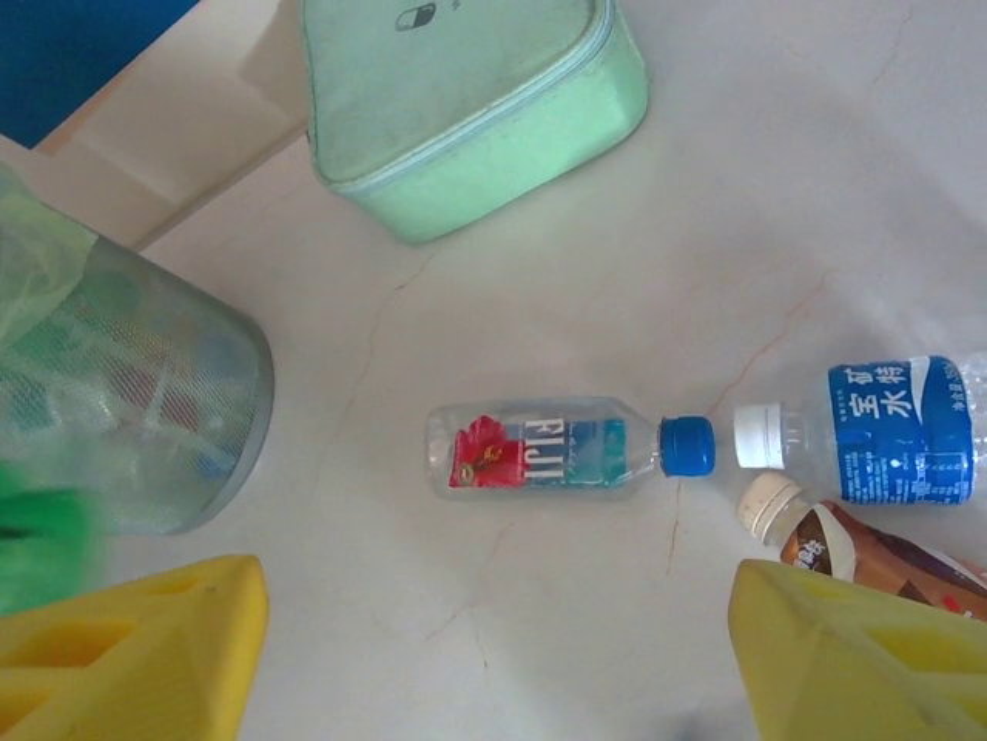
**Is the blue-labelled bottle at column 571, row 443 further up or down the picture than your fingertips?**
The blue-labelled bottle at column 571, row 443 is further up in the picture.

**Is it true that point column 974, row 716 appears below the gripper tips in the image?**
Yes.

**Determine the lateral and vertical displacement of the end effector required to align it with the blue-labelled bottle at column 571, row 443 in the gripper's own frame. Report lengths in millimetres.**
The gripper should go 39 mm right and 103 mm down.

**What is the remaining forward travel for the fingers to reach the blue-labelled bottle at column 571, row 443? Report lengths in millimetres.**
Around 196 mm forward.

